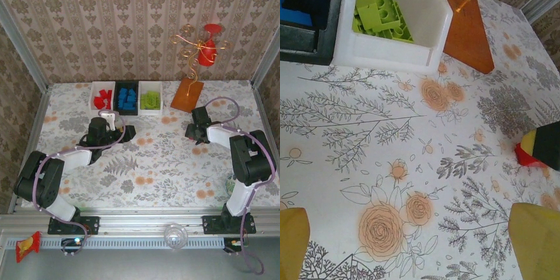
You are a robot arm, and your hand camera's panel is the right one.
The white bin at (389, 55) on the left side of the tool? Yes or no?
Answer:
Yes
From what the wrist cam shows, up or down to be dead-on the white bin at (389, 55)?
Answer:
Up
